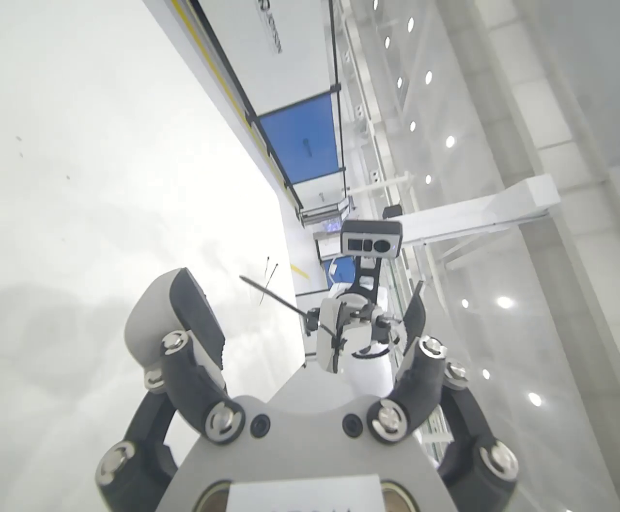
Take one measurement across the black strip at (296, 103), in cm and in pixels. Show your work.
True size ~ 85.0 cm
Edges: (261, 118), (341, 86)
Size in the image = sqrt((341 - 261)**2 + (118 - 86)**2) = 86 px
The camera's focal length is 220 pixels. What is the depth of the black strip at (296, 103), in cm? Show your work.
Depth = focal length * true size / size in the image = 220 * 85.0 / 86 = 217.4 cm
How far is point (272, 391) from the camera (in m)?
0.443
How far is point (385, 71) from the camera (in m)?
4.504
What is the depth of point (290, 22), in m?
1.532
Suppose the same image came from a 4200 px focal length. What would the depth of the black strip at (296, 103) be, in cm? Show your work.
Depth = focal length * true size / size in the image = 4200 * 85.0 / 86 = 4151.2 cm
